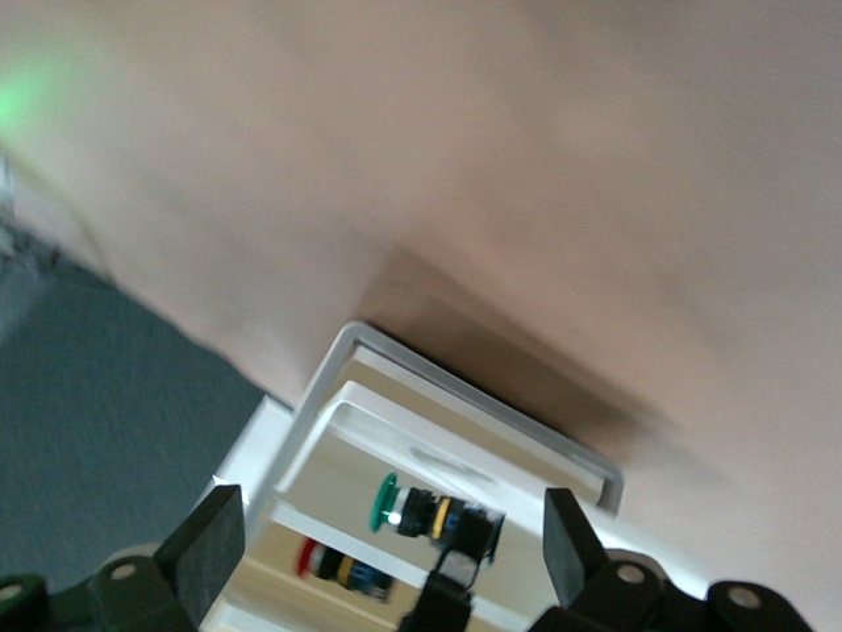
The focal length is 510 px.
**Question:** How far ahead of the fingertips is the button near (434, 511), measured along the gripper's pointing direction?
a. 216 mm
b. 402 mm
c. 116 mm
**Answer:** c

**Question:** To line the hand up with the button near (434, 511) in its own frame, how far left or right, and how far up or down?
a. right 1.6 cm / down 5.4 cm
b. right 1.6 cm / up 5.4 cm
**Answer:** a

